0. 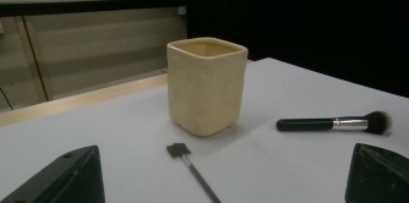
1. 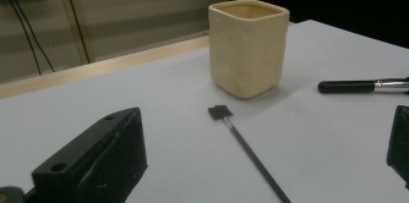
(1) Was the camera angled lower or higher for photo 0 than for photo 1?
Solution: Higher.
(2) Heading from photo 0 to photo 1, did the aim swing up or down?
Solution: Down.
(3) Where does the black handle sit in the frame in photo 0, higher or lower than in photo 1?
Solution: Lower.
